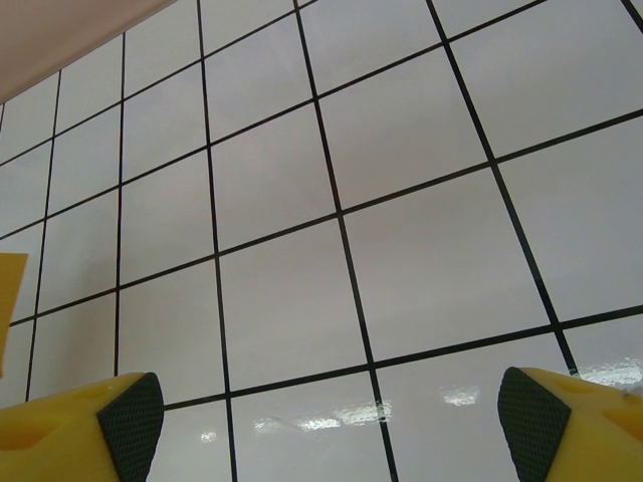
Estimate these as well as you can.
What is the depth value of the spot at pixel <423, 298>? Answer in a sentence. The camera is 9.1 inches from the spot at pixel <423, 298>.
How much distance separates the camera from the spot at pixel <249, 415>? Tell me briefly. Roughly 9.9 inches.
closest to cam between the spot at pixel <66, 216> and the spot at pixel <428, 459>? Answer in a sentence. The spot at pixel <428, 459> sits closer.
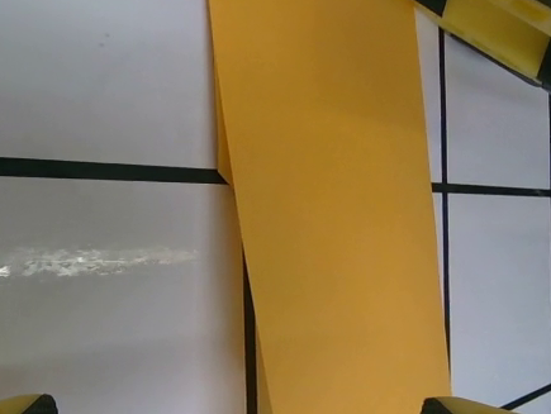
What is the depth value of the spot at pixel <508, 220>? Answer in a sentence. The camera is 9.5 inches from the spot at pixel <508, 220>.
How much distance separates the camera from the spot at pixel <494, 374>? Tell me briefly. Roughly 9.0 inches.
closest to cam between the spot at pixel <207, 3> and the spot at pixel <376, 13>? Answer in a sentence. The spot at pixel <207, 3> sits closer.
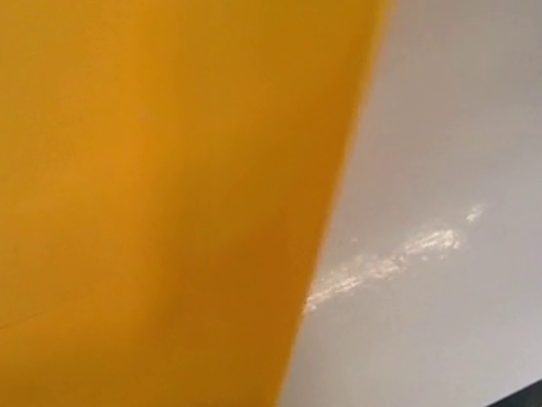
What is the depth value of the spot at pixel <466, 97>? Answer in a sentence. The camera is 4.7 inches from the spot at pixel <466, 97>.
How much distance separates the camera from the spot at pixel <24, 220>? Tell me briefly. Roughly 4.2 inches.
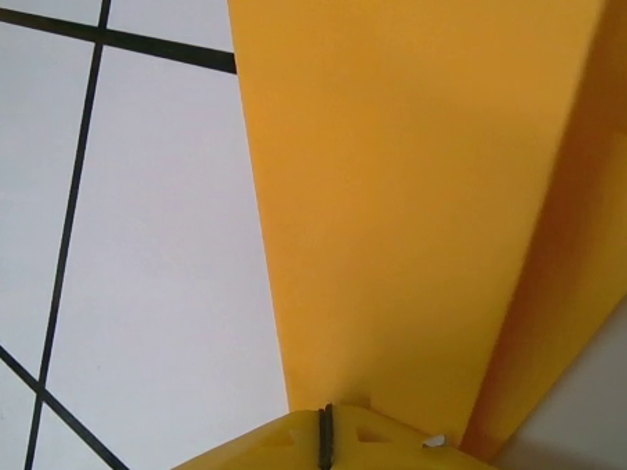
What is the depth value of the spot at pixel <69, 161>? Answer in a sentence. The camera is 5.7 inches from the spot at pixel <69, 161>.
How much distance separates the camera from the spot at pixel <195, 62>? Tell me briefly. Roughly 4.6 inches.
